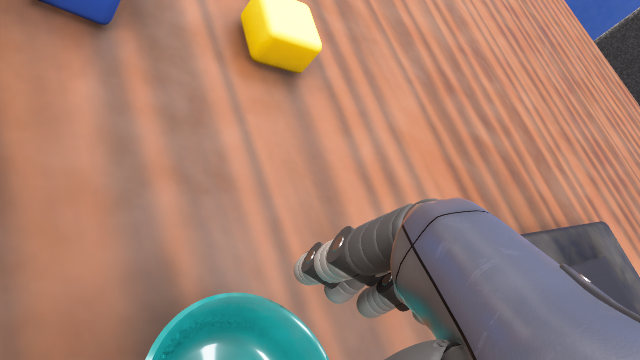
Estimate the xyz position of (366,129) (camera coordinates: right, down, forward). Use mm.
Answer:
(38, -41, 407)

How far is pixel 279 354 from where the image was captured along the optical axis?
0.232 m

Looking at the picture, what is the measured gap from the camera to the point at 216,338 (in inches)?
8.77

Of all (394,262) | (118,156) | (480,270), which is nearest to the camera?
(480,270)

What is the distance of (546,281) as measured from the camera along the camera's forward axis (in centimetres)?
9.6

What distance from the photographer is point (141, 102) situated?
0.930 ft

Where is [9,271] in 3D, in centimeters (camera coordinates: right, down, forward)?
(-12.4, 3.7, 20.0)

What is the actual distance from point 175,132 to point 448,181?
9.95 inches

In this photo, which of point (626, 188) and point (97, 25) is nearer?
point (97, 25)

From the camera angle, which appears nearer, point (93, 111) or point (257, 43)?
point (93, 111)

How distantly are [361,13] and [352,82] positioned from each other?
118 millimetres

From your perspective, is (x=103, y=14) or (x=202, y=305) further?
(x=103, y=14)

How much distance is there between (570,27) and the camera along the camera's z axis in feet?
3.602

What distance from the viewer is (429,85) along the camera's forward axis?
520 millimetres

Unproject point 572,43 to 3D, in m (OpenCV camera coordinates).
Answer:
(0.520, -0.281, 1.028)

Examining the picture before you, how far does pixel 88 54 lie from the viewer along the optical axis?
10.96 inches

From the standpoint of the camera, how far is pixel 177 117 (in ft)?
0.963

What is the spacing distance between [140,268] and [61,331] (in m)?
0.043

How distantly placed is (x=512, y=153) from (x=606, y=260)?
0.472ft

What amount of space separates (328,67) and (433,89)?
0.150 meters

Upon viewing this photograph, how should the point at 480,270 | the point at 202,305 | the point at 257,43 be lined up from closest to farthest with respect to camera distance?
the point at 480,270, the point at 202,305, the point at 257,43

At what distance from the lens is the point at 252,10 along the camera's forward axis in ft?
1.185
